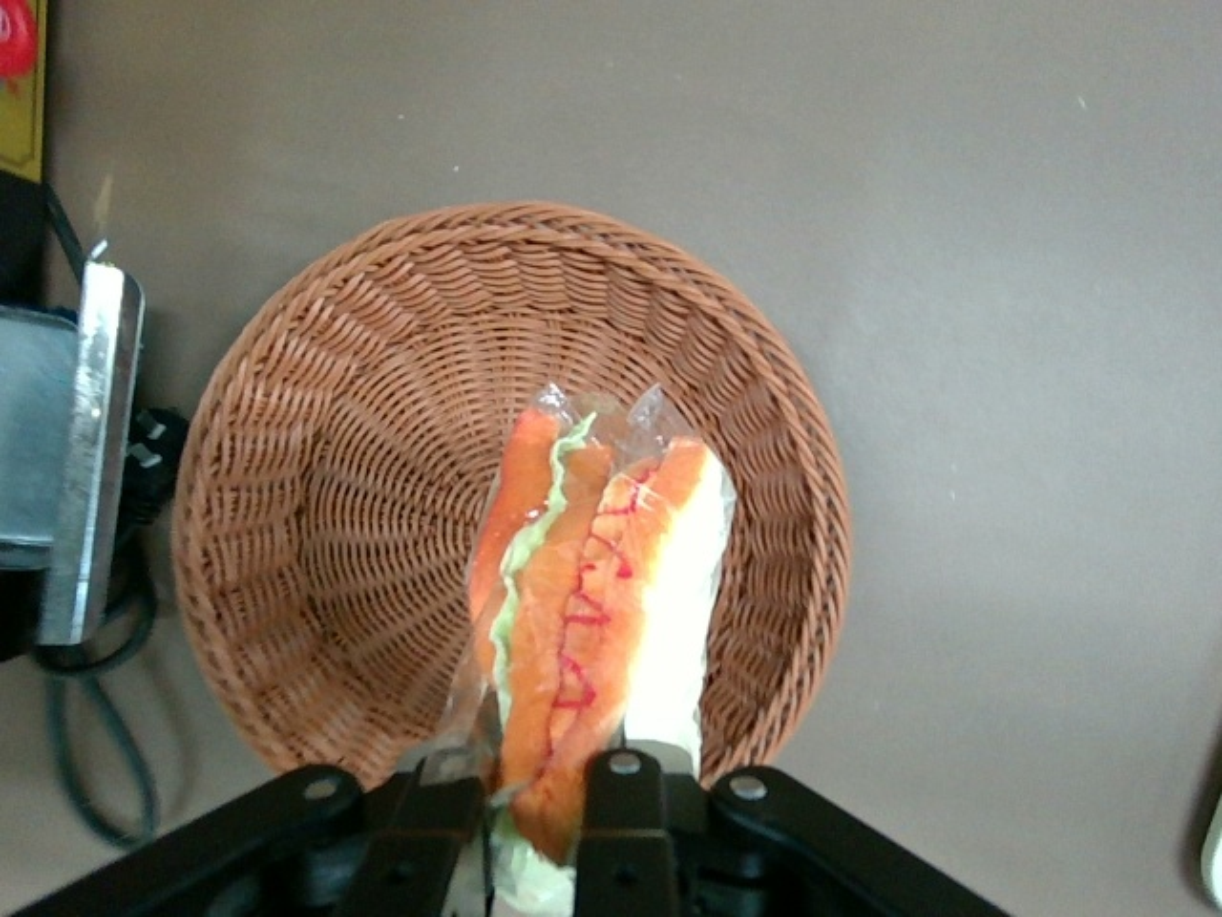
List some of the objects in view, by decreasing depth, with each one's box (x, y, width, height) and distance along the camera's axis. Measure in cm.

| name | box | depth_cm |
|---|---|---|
| brown wicker basket | [174, 203, 676, 582] | 35.7 |
| silver metal device | [36, 262, 109, 384] | 28.6 |

